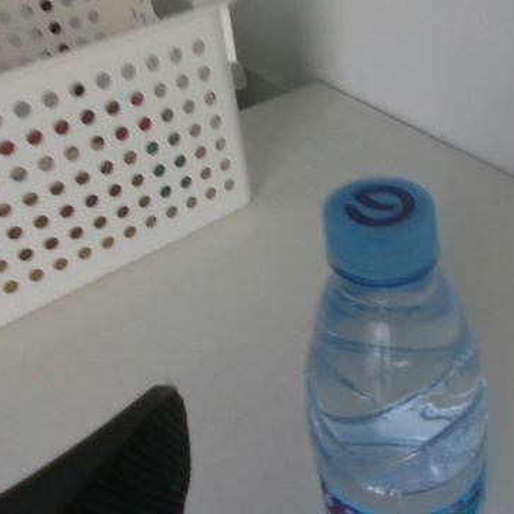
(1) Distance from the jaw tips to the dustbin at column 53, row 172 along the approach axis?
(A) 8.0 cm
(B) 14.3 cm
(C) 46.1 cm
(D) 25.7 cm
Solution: D
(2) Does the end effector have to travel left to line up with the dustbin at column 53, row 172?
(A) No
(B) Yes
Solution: B
